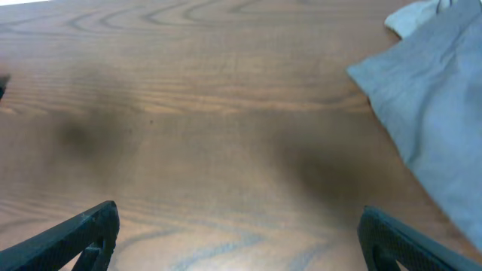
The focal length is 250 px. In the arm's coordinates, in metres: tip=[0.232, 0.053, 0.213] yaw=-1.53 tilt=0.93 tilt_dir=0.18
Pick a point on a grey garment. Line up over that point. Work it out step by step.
Grey garment: at (419, 80)
Spot straight below the gripper: (273, 250)
Offset right in the image ~ 0.220 m
Offset up in the image ~ 0.221 m
Image right, in the arm's axes = (cos(yaw), sin(yaw)) = (cos(-1.53), sin(-1.53)) = (0.041, -0.999)
Image up, in the arm's axes = (-sin(yaw), cos(yaw)) = (0.999, 0.041)
Move = offset right * image right + offset up * image up = 0.220 * (0.041, -0.999) + 0.221 * (0.999, 0.041) = (0.230, -0.211) m
New position = tip + move = (0.232, 0.053) + (0.230, -0.211) = (0.462, -0.158) m
Length of the move = sqrt(0.230**2 + (-0.211)**2) = 0.312 m
Lined up already (within 0.02 m)? 0.312 >= 0.02, so no
